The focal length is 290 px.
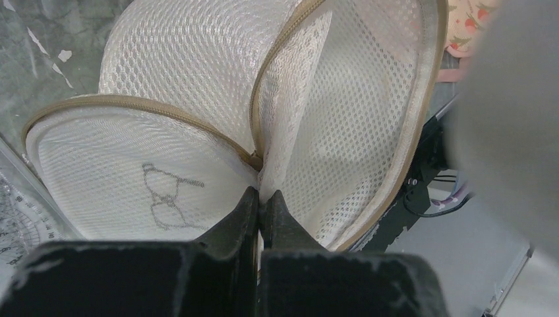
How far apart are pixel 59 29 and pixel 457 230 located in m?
0.613

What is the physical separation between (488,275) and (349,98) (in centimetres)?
66.2

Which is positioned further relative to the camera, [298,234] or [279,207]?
[279,207]

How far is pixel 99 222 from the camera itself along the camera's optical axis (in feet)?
0.659

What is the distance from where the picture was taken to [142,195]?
192 mm

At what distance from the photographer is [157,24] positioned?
175 millimetres

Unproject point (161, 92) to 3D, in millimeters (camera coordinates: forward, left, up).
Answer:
(176, 73, 42)

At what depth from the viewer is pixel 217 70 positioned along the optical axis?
176 mm

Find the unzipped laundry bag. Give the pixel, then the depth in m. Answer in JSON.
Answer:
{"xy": [192, 66], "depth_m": 0.176}

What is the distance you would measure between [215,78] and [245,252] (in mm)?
134

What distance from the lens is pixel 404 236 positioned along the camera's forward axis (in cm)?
42.3

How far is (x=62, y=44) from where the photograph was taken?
19.2 cm

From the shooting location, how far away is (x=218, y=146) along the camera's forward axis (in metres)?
0.173

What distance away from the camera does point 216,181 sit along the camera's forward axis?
0.602 feet

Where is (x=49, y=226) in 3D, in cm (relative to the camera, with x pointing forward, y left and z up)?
(19.8, 16.2, -4.6)

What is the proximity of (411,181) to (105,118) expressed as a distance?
1.255 ft

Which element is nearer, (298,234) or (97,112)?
(298,234)

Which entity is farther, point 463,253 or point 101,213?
point 463,253
